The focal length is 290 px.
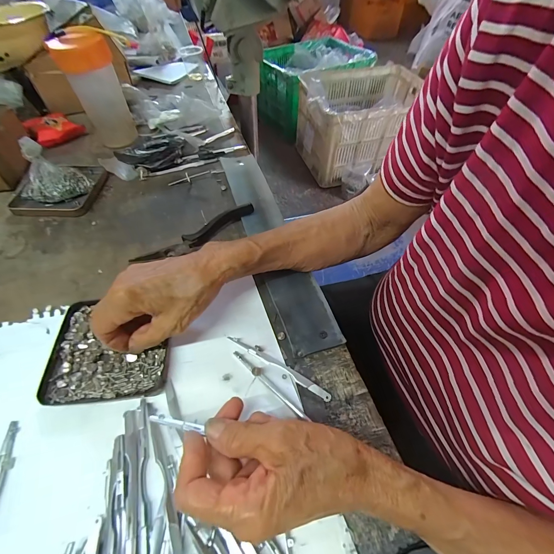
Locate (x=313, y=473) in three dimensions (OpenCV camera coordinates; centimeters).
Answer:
(1.9, 10.4, 15.5)

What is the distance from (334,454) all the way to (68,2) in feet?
4.779

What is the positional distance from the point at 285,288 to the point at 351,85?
1711 millimetres

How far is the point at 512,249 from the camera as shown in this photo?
17.1 cm

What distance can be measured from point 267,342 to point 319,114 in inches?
52.76

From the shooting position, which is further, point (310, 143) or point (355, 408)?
point (310, 143)

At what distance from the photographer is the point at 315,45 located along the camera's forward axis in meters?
1.926

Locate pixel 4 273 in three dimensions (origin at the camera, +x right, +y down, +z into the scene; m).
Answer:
(-0.305, -0.004, 0.328)

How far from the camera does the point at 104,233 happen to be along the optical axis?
368 mm

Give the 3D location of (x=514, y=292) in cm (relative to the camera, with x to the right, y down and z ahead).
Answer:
(14.2, 0.9, 17.6)

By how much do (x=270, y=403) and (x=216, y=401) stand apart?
45 millimetres

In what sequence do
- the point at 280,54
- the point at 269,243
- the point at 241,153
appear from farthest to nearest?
the point at 280,54, the point at 241,153, the point at 269,243

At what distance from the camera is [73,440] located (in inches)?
8.62

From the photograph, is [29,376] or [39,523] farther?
[29,376]

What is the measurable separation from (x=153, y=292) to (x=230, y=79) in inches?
21.26

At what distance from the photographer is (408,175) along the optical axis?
258 mm

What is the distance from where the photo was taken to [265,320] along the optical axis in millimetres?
285

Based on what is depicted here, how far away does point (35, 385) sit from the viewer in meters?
0.238

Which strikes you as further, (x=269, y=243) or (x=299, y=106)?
(x=299, y=106)

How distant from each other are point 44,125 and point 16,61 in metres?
0.111

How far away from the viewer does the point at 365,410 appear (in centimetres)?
23.8

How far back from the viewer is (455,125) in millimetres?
200

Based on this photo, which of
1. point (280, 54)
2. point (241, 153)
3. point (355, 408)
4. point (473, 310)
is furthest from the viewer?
point (280, 54)
